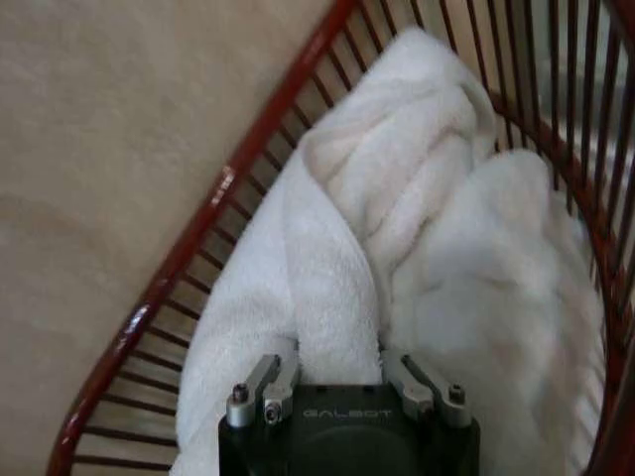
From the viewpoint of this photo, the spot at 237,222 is 23.5cm away.
